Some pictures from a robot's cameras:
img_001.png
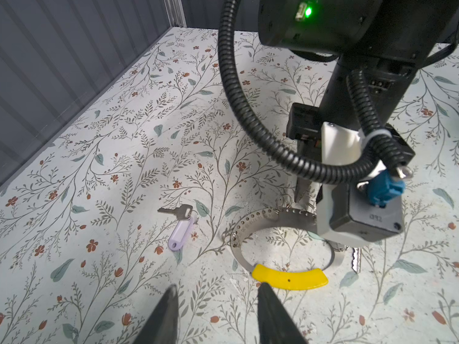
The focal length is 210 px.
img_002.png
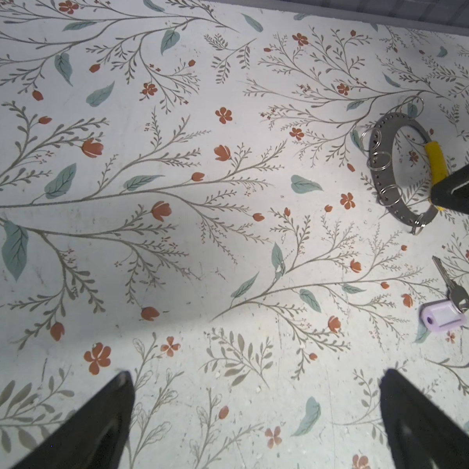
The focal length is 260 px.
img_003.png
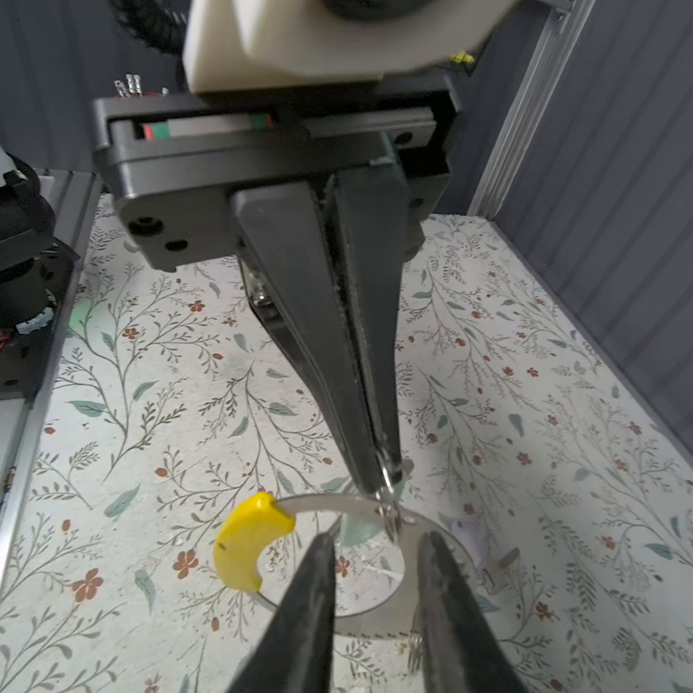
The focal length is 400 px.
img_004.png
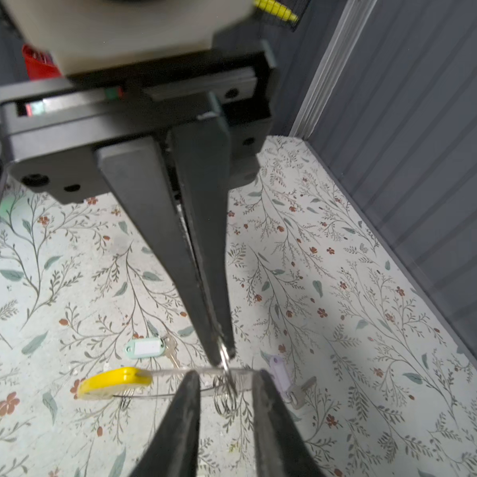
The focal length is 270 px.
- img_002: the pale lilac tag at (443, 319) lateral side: right
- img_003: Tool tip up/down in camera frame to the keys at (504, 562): down
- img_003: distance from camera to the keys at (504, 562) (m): 0.37
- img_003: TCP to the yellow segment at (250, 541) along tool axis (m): 0.03
